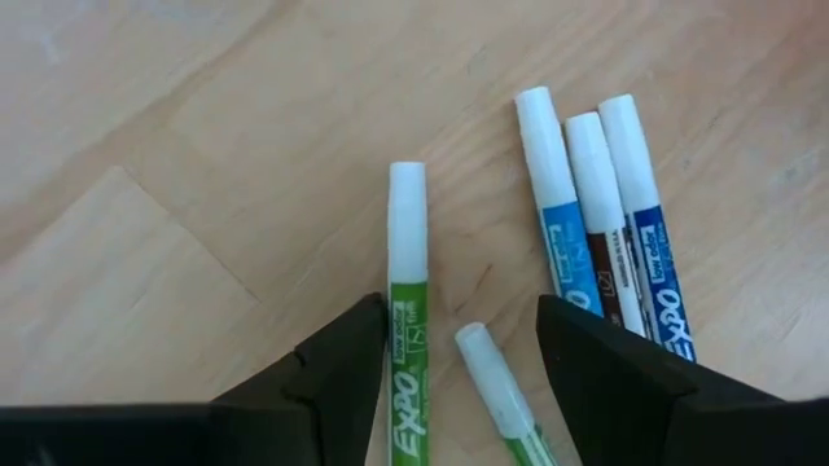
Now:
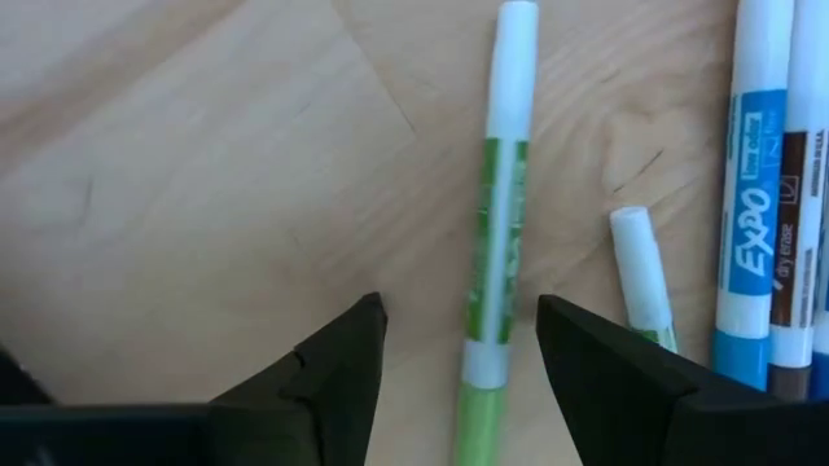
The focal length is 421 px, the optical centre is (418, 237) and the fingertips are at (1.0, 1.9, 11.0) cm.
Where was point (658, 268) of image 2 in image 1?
[508, 377]
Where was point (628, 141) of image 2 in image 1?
[458, 263]
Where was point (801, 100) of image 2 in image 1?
[593, 207]
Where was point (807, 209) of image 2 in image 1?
[624, 298]
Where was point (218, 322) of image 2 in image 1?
out of view
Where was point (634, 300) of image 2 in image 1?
[493, 410]
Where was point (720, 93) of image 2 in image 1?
[529, 207]
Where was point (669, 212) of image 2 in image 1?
[511, 321]
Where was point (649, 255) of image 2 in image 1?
[498, 366]
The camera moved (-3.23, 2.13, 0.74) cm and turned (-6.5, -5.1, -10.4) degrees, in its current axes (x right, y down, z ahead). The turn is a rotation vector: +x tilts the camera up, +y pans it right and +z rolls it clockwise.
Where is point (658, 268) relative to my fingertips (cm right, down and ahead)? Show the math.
Same point in image 1: (508, 377)
Lens distortion: small
Corrected for the turn = (508, 377) rotated by (6.5, 5.1, 10.4) degrees = (522, 345)
Parallax in x = 522 - 658 = -136 px
Pixels from centre = 522 - 418 = 104 px
Depth = (focal length * move right - pixels from centre * move ahead) / parallax = (421 * (-3.23) - 104 * 0.74) / (-136) = (-1359.83 - 76.96) / (-136) = -1436.79 / (-136) = 10.6 cm
Right of the camera = (x - centre x) * depth / focal length = (658 - 418) * 10.6 / 421 = 6.0 cm
Down from the camera = (y - centre y) * depth / focal length = (268 - 237) * 10.6 / 421 = 0.8 cm
Offset = (right, down, depth) - fingertips = (6.0, 0.8, 10.6) - (1.0, 1.9, 11.0) = (5.0, -1.1, -0.4) cm
Between the fingers? no
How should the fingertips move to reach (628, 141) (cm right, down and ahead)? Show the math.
Same point in image 1: (458, 263)
Lens distortion: small
Corrected for the turn = (458, 263) rotated by (6.5, 5.1, 10.4) degrees = (495, 226)
Parallax in x = 495 - 628 = -133 px
Pixels from centre = 495 - 418 = 77 px
Depth = (focal length * move right - pixels from centre * move ahead) / parallax = (421 * (-3.23) - 77 * 0.74) / (-133) = (-1359.83 - 56.98) / (-133) = -1416.81 / (-133) = 10.7 cm
Right of the camera = (x - centre x) * depth / focal length = (628 - 418) * 10.7 / 421 = 5.3 cm
Down from the camera = (y - centre y) * depth / focal length = (141 - 237) * 10.7 / 421 = -2.4 cm
Offset = (right, down, depth) - fingertips = (5.3, -2.4, 10.7) - (1.0, 1.9, 11.0) = (4.3, -4.3, -0.3) cm
Between the fingers? no
